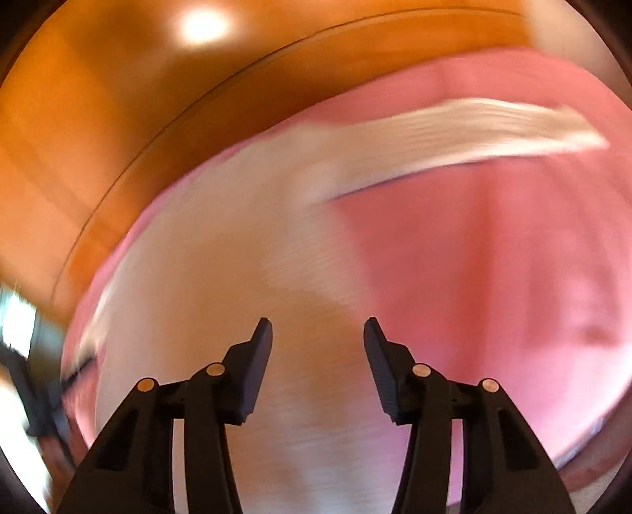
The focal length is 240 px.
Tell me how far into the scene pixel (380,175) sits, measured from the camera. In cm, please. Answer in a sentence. The camera is separated from pixel (380,175) by 20.9 cm.
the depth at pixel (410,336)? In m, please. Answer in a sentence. Pixel (410,336) appears at a camera distance of 0.129 m.
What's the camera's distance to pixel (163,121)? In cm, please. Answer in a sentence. Pixel (163,121) is at a depth of 38.5 cm.
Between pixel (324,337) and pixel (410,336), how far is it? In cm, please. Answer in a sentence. From pixel (410,336) to pixel (324,337) it is 5.5 cm.
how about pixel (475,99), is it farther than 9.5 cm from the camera yes
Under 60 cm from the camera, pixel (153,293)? yes
